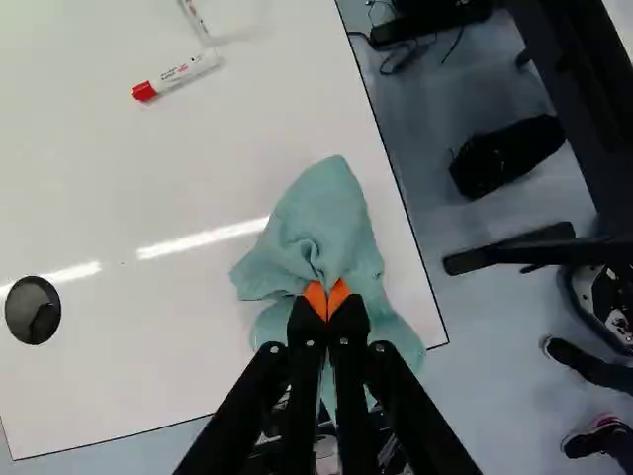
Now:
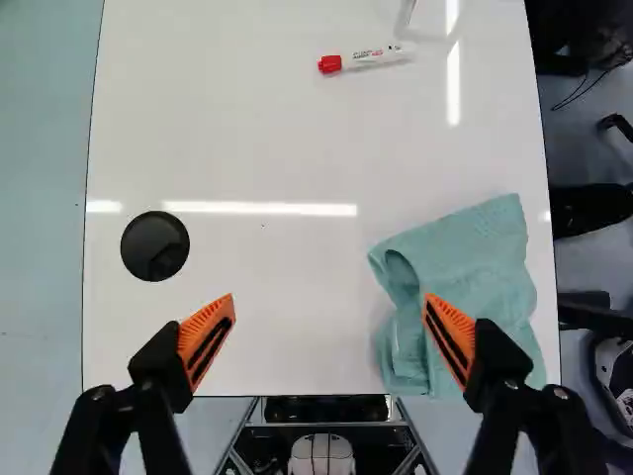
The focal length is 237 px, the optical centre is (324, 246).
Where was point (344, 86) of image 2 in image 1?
[167, 108]
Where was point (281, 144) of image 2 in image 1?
[119, 181]
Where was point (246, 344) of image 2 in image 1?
[135, 382]
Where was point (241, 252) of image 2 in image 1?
[108, 295]
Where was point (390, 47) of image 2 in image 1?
[193, 60]
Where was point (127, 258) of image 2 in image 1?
[12, 327]
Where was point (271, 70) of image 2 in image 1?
[95, 113]
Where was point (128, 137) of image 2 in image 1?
out of view
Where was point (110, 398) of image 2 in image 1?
on the gripper
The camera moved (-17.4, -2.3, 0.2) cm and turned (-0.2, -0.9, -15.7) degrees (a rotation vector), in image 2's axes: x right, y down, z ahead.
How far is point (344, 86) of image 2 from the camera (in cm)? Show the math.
Same point in image 1: (167, 108)
Lens distortion: small
Without the rotation = (167, 108) rotated by (0.2, 0.9, 15.7) degrees = (215, 72)
Parallax in x = 215 − 344 = -129 px
Pixels from centre = 215 − 324 = -109 px
Depth = (focal length × move right − pixels from centre × move ahead) / parallax = (237 × (-17.4) − (-109) × 0.2) / (-129) = (-4123.8 − (-21.8)) / (-129) = -4102 / (-129) = 31.8 cm
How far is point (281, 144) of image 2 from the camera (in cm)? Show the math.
Same point in image 1: (119, 181)
Lens distortion: small
Without the rotation = (119, 181) rotated by (0.2, 0.9, 15.7) degrees = (150, 129)
Parallax in x = 150 − 281 = -131 px
Pixels from centre = 150 − 324 = -174 px
Depth = (focal length × move right − pixels from centre × move ahead) / parallax = (237 × (-17.4) − (-174) × 0.2) / (-131) = (-4123.8 − (-34.8)) / (-131) = -4089 / (-131) = 31.2 cm
